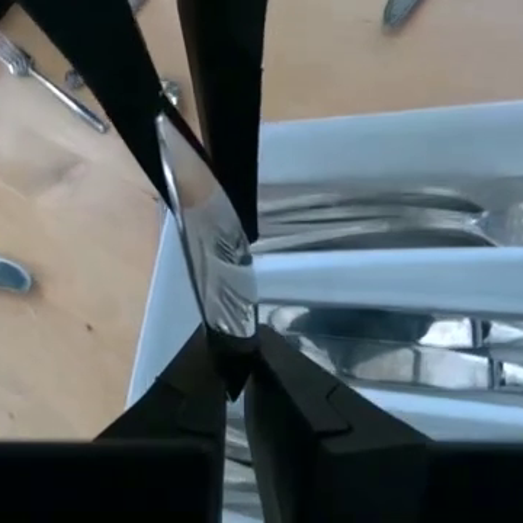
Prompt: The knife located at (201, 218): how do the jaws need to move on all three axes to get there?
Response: Roughly 0.009 m to the left, 0.032 m up and 0.012 m back.

